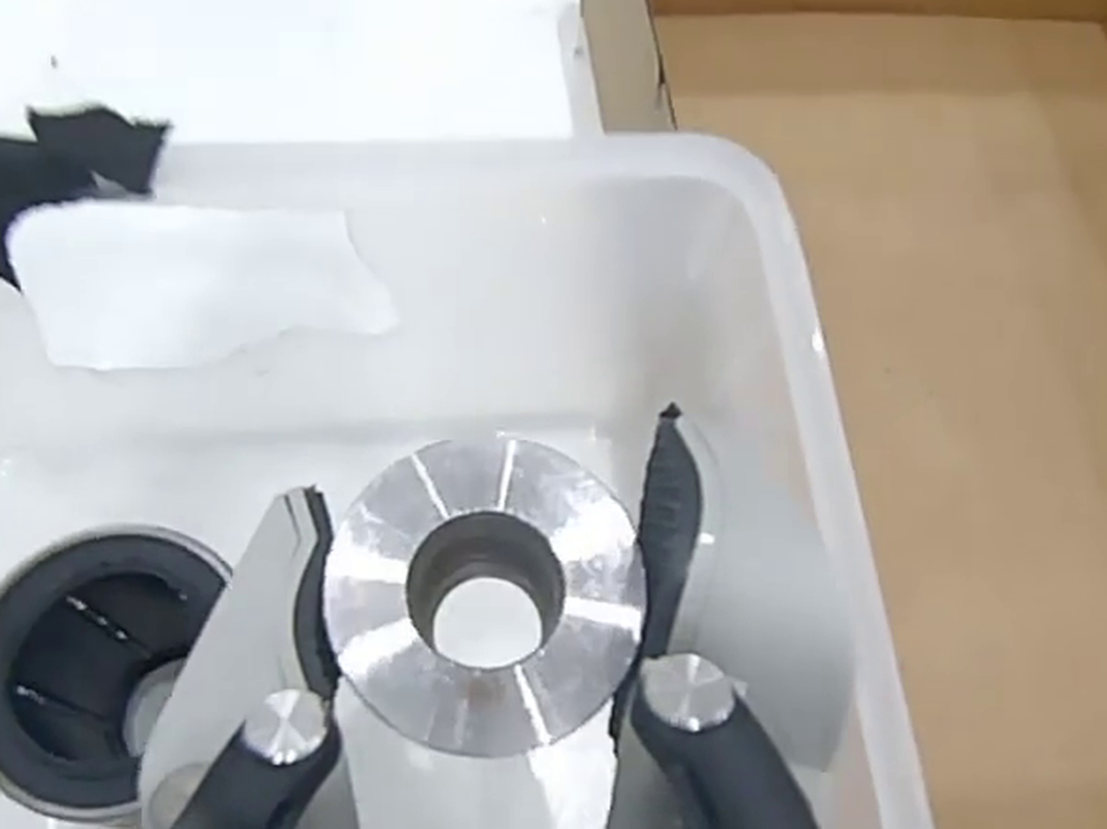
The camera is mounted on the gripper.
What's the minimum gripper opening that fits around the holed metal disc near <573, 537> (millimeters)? The holed metal disc near <573, 537>: about 38 mm.
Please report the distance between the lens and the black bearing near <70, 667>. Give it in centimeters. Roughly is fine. The black bearing near <70, 667> sits about 18 cm away.
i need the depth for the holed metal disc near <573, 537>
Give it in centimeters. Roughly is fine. Looks like 11 cm.
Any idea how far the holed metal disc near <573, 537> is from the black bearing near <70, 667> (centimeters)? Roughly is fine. Around 12 cm, point to point.
